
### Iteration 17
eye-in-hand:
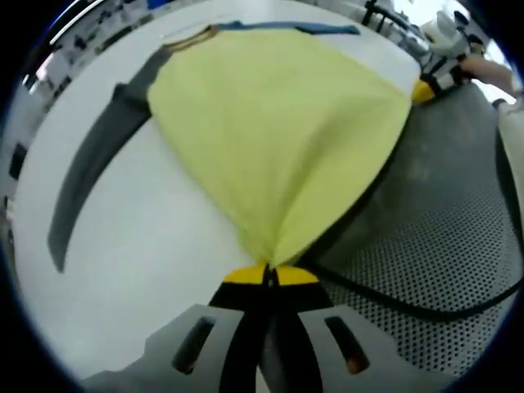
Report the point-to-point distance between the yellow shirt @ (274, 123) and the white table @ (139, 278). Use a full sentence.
A string stretched from the yellow shirt @ (274, 123) to the white table @ (139, 278) would measure 7.9 in.
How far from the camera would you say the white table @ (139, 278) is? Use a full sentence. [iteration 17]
The distance between the lens and the white table @ (139, 278) is 4.3 in.
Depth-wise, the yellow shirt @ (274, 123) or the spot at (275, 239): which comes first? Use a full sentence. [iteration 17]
Of the yellow shirt @ (274, 123) and the spot at (275, 239), the one in front from the camera's view is the spot at (275, 239).

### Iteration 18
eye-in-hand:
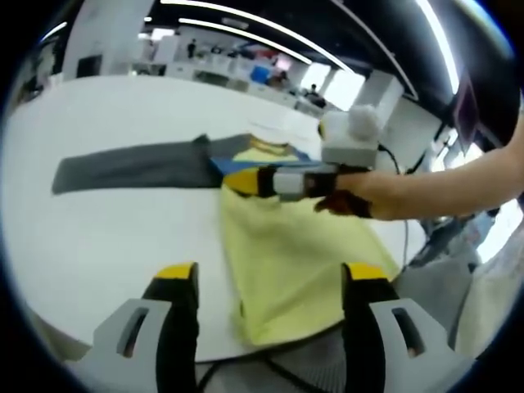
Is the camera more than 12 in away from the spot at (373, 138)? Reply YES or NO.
NO
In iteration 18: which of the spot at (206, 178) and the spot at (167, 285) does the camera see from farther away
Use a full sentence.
Between the spot at (206, 178) and the spot at (167, 285), the more distant from the lens is the spot at (206, 178).
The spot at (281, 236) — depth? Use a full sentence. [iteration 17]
The distance between the lens and the spot at (281, 236) is 5.1 in.
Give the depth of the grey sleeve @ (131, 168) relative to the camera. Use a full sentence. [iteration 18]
Relative to the camera, the grey sleeve @ (131, 168) sits at a depth of 8.1 in.
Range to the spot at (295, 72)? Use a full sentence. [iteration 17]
In camera coordinates, the spot at (295, 72) has a depth of 7.5 in.
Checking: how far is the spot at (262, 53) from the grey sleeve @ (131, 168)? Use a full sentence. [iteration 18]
Measured in 3D, the distance from the spot at (262, 53) to the grey sleeve @ (131, 168) is 282.4 in.
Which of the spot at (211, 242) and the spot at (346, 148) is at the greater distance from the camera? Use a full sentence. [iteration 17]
When the spot at (211, 242) and the spot at (346, 148) are compared by camera distance, the farther is the spot at (346, 148).
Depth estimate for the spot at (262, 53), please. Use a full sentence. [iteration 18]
Looking through the camera, the spot at (262, 53) is about 200.8 in away.
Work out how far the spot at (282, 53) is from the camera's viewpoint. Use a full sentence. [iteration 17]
The range from the camera to the spot at (282, 53) is 8.0 in.
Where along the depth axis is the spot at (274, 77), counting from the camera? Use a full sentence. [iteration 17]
The camera is separated from the spot at (274, 77) by 7.2 in.
